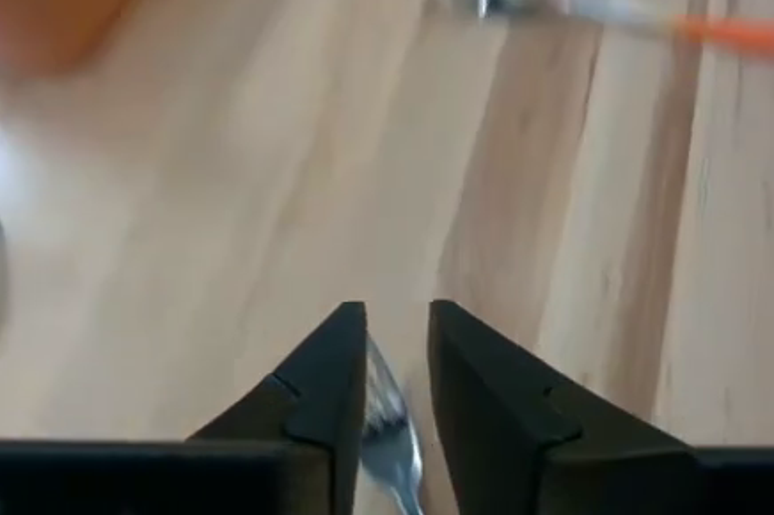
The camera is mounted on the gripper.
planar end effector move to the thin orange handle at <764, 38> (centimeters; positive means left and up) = [-17.7, +4.8]
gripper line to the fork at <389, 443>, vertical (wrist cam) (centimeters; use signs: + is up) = -8.5
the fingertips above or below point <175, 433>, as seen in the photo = above
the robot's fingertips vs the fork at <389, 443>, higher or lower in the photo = higher
